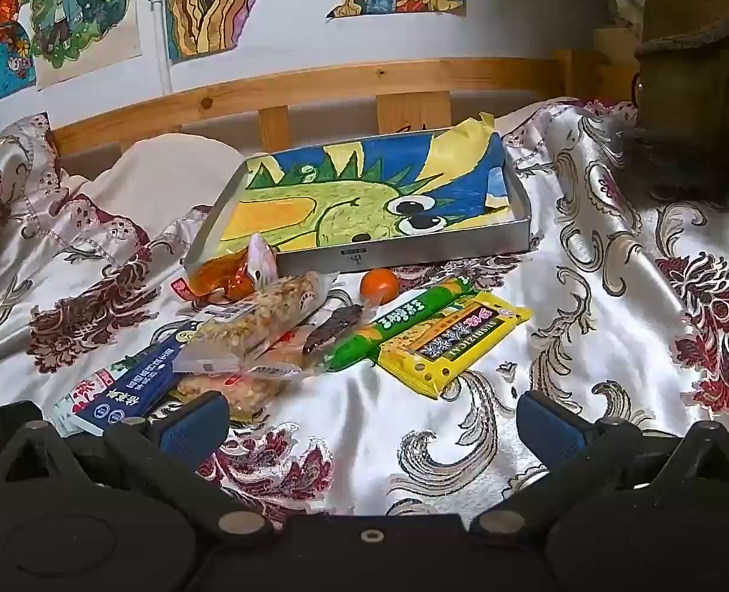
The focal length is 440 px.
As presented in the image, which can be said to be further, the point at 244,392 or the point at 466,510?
the point at 244,392

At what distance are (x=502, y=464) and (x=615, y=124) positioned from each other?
384 mm

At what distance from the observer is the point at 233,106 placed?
0.648 m

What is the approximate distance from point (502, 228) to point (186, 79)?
0.618 m

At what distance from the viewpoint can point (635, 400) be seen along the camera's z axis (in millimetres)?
237

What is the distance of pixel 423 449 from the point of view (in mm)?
243

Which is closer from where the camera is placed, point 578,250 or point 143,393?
point 143,393

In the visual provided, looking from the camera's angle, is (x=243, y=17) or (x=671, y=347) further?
(x=243, y=17)

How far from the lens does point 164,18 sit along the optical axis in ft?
2.023

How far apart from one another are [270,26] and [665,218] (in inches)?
25.96

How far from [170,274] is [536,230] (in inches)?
15.65

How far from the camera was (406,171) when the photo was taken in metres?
0.569

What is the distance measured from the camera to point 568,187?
0.423 m

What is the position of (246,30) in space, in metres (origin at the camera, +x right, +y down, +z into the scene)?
(-0.204, -0.451, 0.644)

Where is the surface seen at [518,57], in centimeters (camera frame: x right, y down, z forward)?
(25.3, -39.3, 62.6)

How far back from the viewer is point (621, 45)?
523mm

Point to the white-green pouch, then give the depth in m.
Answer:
(77, 401), 0.261 m

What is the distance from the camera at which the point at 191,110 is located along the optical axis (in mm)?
646
